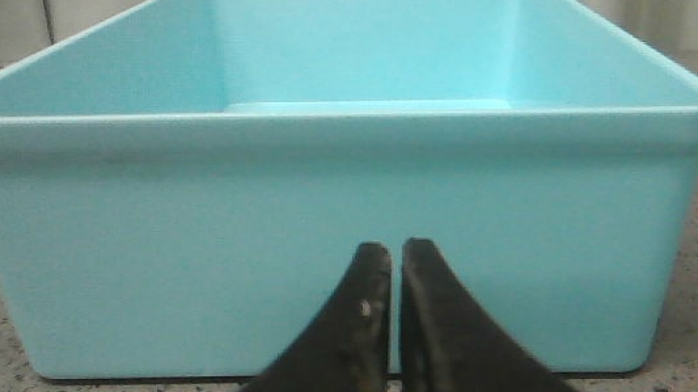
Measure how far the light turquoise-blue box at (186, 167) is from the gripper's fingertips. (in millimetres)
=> 101 millimetres
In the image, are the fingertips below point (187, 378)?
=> no
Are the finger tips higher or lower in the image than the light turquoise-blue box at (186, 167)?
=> lower
